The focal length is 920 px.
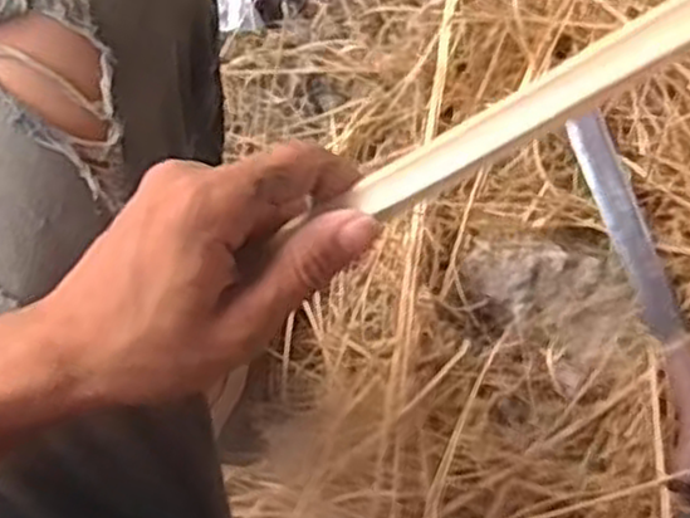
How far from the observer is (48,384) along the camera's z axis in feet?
1.072

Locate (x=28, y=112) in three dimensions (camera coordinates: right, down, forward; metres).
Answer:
(-0.144, -0.066, 0.404)

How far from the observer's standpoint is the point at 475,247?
3.013 feet

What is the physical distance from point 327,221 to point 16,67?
17.4 cm

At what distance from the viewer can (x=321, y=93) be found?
3.031 ft

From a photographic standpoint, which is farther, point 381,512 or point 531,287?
point 531,287

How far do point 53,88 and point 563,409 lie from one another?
0.599 meters

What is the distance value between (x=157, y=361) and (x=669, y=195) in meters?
0.701

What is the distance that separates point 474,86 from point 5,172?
1.951 ft

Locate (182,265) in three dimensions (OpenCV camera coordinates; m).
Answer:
(-0.057, 0.002, 0.318)

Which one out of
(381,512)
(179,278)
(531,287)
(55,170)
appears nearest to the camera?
(179,278)

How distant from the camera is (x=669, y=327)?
87.8cm

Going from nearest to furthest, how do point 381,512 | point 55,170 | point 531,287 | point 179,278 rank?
point 179,278, point 55,170, point 381,512, point 531,287

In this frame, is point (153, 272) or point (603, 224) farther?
point (603, 224)

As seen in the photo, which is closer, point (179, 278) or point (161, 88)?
point (179, 278)

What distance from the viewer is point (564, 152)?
36.42 inches

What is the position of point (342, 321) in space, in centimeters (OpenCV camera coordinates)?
(-0.4, 5.6, 84.4)

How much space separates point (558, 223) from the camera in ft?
3.009

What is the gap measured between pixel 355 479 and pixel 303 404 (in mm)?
95

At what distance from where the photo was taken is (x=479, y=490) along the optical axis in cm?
82.6

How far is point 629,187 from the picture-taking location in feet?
2.997

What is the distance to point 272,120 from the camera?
3.042ft

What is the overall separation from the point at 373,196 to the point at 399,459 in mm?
511
